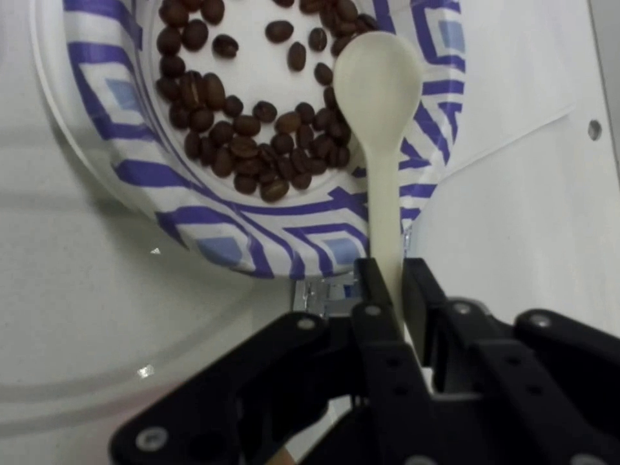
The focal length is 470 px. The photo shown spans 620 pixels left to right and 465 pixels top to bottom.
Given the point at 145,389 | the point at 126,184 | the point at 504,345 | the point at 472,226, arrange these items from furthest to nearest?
the point at 472,226 > the point at 145,389 > the point at 126,184 > the point at 504,345

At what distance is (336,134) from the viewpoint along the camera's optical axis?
20.3 centimetres

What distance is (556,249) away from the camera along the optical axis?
0.927 feet

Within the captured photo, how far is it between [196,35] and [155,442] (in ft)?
0.491

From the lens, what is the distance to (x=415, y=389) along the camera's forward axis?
8.9 centimetres

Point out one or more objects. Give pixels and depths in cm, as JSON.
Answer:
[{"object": "pale spoon", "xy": [378, 84], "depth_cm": 19.3}, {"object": "patterned paper bowl", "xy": [214, 226], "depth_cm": 16.0}]

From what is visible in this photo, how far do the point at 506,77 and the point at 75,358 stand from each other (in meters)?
0.244

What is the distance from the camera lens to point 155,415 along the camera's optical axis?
0.292 ft

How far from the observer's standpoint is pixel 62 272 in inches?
6.58

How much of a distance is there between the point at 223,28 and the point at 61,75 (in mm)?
64

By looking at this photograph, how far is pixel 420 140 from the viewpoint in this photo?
19.6 centimetres

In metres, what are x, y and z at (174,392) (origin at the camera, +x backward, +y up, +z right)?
(-0.095, -0.032, -0.027)

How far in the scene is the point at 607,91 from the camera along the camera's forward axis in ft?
0.964

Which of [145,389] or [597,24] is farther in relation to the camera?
[597,24]

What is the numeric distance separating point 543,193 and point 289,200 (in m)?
0.163

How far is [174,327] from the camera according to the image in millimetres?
186

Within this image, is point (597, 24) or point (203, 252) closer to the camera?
point (203, 252)

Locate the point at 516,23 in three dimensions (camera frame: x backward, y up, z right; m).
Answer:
(-0.256, 0.112, 0.111)
